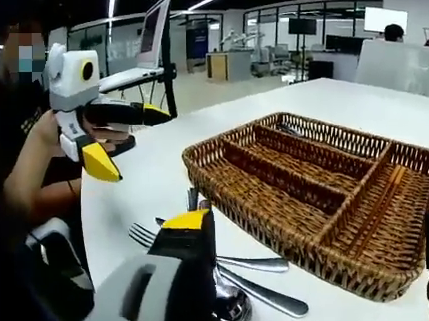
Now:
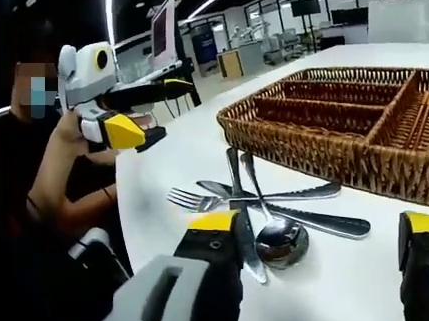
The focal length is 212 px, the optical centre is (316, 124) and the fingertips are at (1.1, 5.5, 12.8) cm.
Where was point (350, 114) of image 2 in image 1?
[312, 189]
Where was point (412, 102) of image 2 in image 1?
[380, 176]
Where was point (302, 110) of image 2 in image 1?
[267, 168]
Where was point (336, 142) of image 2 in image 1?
[289, 232]
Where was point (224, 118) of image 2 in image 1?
[189, 160]
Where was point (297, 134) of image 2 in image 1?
[254, 210]
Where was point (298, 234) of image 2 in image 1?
[244, 301]
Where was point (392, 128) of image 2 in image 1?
[351, 212]
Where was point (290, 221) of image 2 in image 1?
[237, 288]
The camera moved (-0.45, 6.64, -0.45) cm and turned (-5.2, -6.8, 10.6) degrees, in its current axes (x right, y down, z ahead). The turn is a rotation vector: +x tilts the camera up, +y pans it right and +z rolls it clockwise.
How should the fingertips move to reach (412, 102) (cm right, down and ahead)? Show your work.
Same point in image 1: (380, 176)
Lens distortion: too large to triangulate
Estimated depth ~ 31.8 cm
Right of the camera ~ 15.6 cm
Down from the camera ~ -3.6 cm
From the fingertips = (right, down, depth) - fingertips = (15.6, -3.6, 31.8) - (1.1, 5.5, 12.8) = (14.5, -9.1, 19.0) cm
Between the fingers? no
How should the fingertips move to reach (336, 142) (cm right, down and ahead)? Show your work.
Same point in image 1: (289, 232)
Lens distortion: too large to triangulate
Estimated depth ~ 18.5 cm
Right of the camera = (x - centre x) * depth / focal length = (336 - 316) * 18.5 / 212 = 1.7 cm
Down from the camera = (y - centre y) * depth / focal length = (142 - 124) * 18.5 / 212 = 1.6 cm
From the fingertips = (right, down, depth) - fingertips = (1.7, 1.6, 18.5) - (1.1, 5.5, 12.8) = (0.6, -3.9, 5.7) cm
Between the fingers? no
